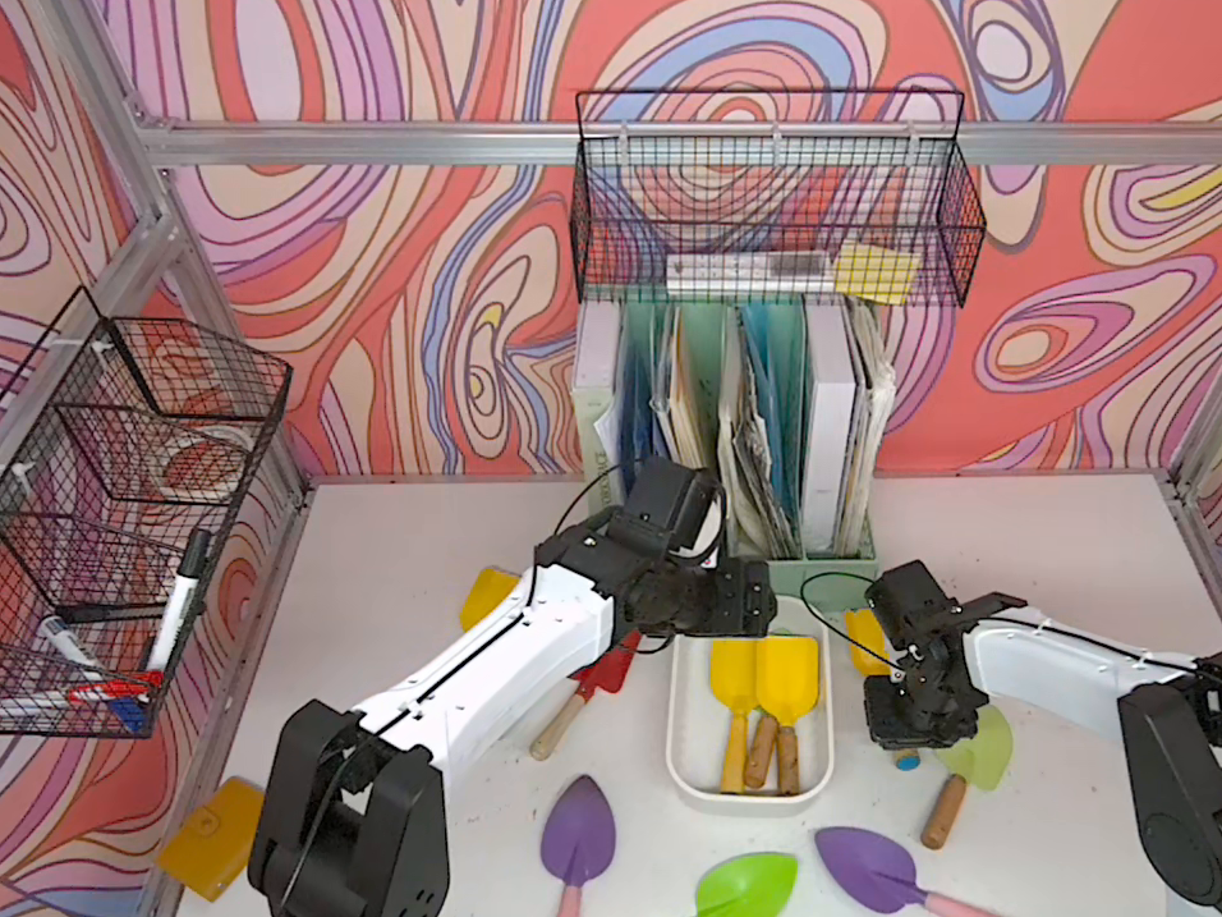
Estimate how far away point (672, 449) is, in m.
0.993
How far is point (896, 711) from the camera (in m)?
0.887
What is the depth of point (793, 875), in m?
0.891
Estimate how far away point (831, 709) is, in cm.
93.7
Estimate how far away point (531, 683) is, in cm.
56.9
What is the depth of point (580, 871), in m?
0.895
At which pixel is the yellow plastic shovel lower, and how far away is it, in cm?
(867, 650), 82.7 cm
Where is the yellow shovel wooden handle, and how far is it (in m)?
(789, 752), 0.958 m
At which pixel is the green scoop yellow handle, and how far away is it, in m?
(740, 895), 0.881 m
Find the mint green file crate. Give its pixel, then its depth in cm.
(770, 393), 98.1 cm
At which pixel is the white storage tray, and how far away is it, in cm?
(694, 719), 100.1 cm
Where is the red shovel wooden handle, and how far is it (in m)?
(611, 674), 1.031 m
